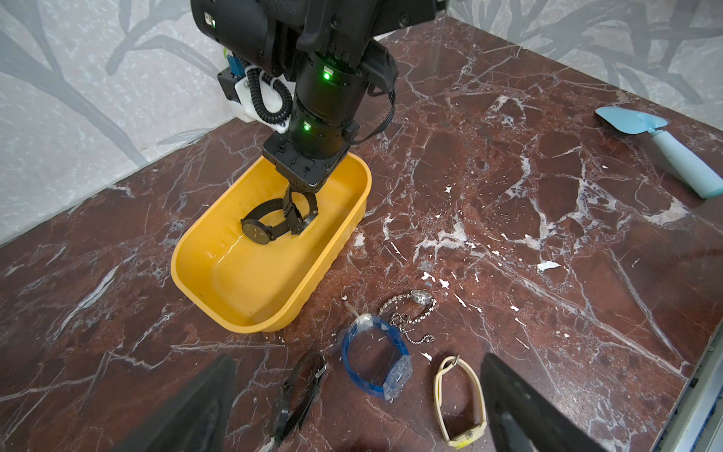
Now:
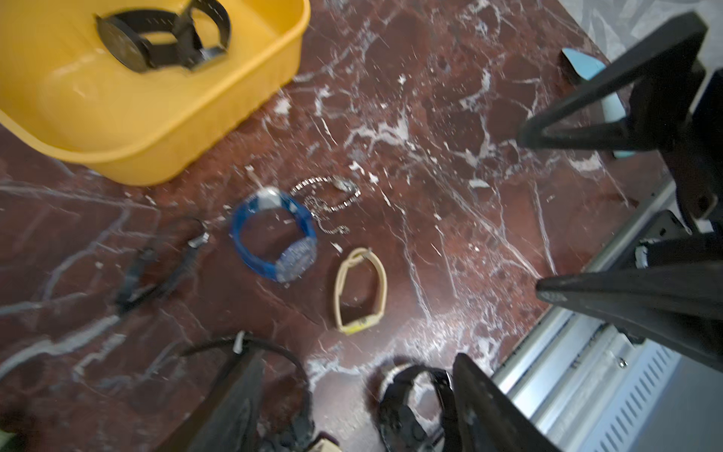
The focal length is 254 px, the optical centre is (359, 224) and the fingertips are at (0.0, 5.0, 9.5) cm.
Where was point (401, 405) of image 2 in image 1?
out of view
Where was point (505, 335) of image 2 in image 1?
[632, 434]
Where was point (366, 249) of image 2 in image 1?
[455, 357]
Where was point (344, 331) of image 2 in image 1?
[453, 446]
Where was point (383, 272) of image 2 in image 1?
[475, 377]
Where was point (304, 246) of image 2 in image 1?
[402, 365]
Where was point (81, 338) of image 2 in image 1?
out of view
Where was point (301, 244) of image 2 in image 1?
[399, 365]
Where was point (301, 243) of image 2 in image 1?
[399, 363]
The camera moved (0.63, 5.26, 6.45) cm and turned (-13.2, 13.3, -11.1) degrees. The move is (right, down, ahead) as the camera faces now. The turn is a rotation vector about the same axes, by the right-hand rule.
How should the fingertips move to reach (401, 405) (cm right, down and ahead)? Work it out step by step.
Same point in image 1: out of view, so can't triangulate
Estimated depth ≈ 18.6 cm
Right of the camera ≈ 3.1 cm
Down from the camera ≈ 12.5 cm
Offset = (right, down, depth) − fingertips = (3.1, 12.5, 18.6) − (0.0, 5.0, 9.5) = (3.1, 7.5, 9.1) cm
Between the fingers? no
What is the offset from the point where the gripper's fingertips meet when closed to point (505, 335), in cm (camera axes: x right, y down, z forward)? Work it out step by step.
Same point in image 1: (632, 434)
Lens distortion: small, but non-square pixels can throw off triangulation
Estimated depth ≈ 26.2 cm
Right of the camera ≈ 15.0 cm
Down from the camera ≈ 10.7 cm
Offset = (right, down, depth) − fingertips = (15.0, 10.7, 26.2) − (0.0, 5.0, 9.5) = (15.0, 5.7, 16.7) cm
Between the fingers? no
